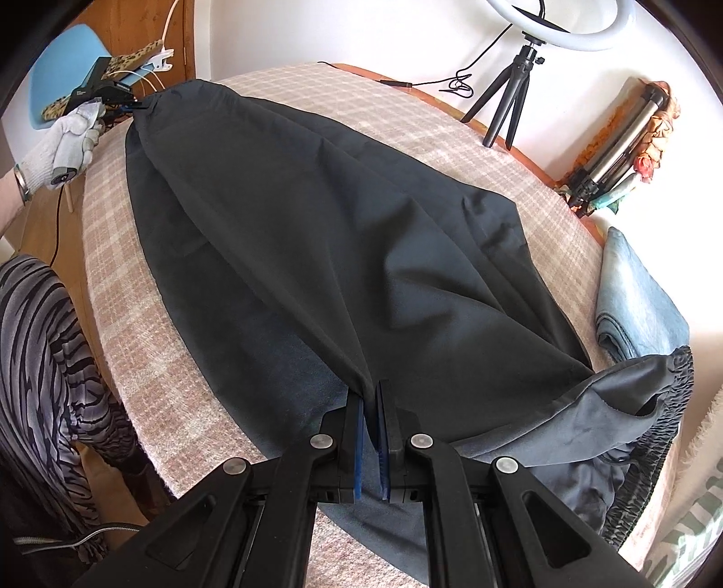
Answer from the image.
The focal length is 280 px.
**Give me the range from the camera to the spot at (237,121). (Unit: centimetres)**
25 centimetres

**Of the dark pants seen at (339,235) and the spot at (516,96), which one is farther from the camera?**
The spot at (516,96)

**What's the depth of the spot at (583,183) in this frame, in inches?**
11 inches

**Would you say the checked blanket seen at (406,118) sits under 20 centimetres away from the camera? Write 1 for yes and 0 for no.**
0

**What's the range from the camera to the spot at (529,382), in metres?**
0.17 metres

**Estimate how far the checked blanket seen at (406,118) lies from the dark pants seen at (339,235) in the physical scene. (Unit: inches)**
11 inches

